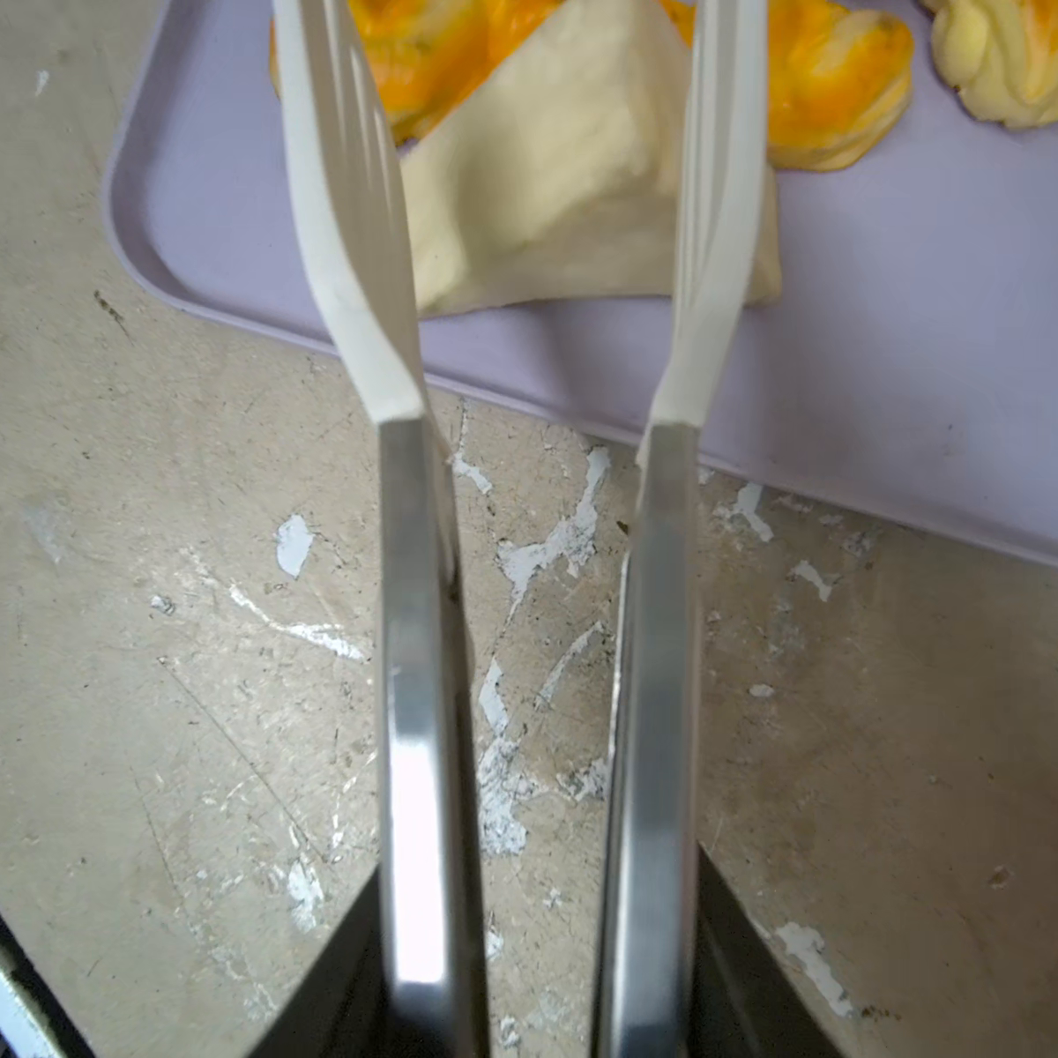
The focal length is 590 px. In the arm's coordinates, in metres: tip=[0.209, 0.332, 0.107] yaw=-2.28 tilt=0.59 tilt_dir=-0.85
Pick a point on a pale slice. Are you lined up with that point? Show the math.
Pale slice: pixel (540, 185)
Going straight down, the gripper lands at: (513, 737)
Gap right in the image ≈ 0.001 m
Gap up in the image ≈ 0.134 m
Image right, in the arm's axes = (cos(yaw), sin(yaw)) = (cos(-2.28), sin(-2.28)) = (-0.651, -0.759)
Image up, in the arm's axes = (-sin(yaw), cos(yaw)) = (0.759, -0.651)
Move = gap right × image right + gap up × image up = 0.001 × (-0.651, -0.759) + 0.134 × (0.759, -0.651) = (0.101, -0.088) m
New position = tip + move = (0.209, 0.332) + (0.101, -0.088) = (0.310, 0.244) m
Length of the move = √(0.101² + (-0.088)²) = 0.134 m
Lined up (within 0.02 m)? 0.134 ≥ 0.02, so no
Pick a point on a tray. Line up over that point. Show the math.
Tray: pixel (993, 372)
Going straight down, the gripper lands at: (513, 737)
Gap right in the image ≈ 0.167 m
Gap up in the image ≈ 0.117 m
Image right, in the arm's axes = (cos(yaw), sin(yaw)) = (cos(-2.28), sin(-2.28)) = (-0.651, -0.759)
Image up, in the arm's axes = (-sin(yaw), cos(yaw)) = (0.759, -0.651)
Move = gap right × image right + gap up × image up = 0.167 × (-0.651, -0.759) + 0.117 × (0.759, -0.651) = (-0.020, -0.203) m
New position = tip + move = (0.209, 0.332) + (-0.020, -0.203) = (0.189, 0.129) m
Length of the move = √((-0.020)² + (-0.203)²) = 0.204 m
Lined up before the move (within 0.02 m)? 0.204 ≥ 0.02, so no
